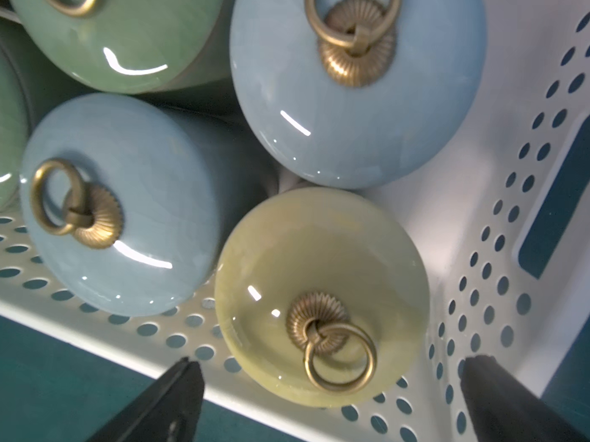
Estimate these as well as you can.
**How much reach is still needed along the approach axis to get level with the basket at (558, 303)?**
25 mm

**Distance the end effector must still advance to come level with the blue canister at (115, 206)?**
23 mm

**The basket at (558, 303), left of the hand or right of it?**
Right

**aim check on the yellow tea canister at (316, 259), tolerance 20 mm
Return a boolean.**
False

**Is moving up or moving down in the wrist cam view what aims the gripper at the blue canister at (115, 206)?**
Up

**gripper to the blue canister at (115, 206): go left or go right?**
Left

